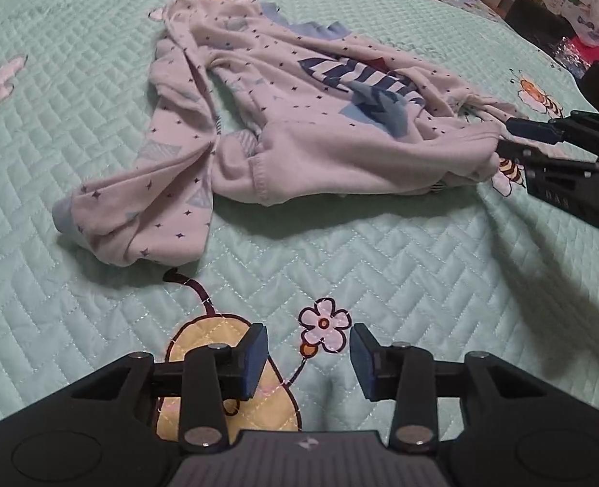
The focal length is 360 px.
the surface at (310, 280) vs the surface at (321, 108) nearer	The surface at (310, 280).
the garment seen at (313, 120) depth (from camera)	25.2 cm.
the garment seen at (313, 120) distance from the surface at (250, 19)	21.0 cm.
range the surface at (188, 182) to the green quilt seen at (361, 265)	12.4 cm.
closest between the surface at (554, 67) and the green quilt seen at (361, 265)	The green quilt seen at (361, 265).
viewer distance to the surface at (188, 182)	22.1 cm.
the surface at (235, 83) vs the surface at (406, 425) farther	The surface at (235, 83).
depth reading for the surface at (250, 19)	35.6 cm.
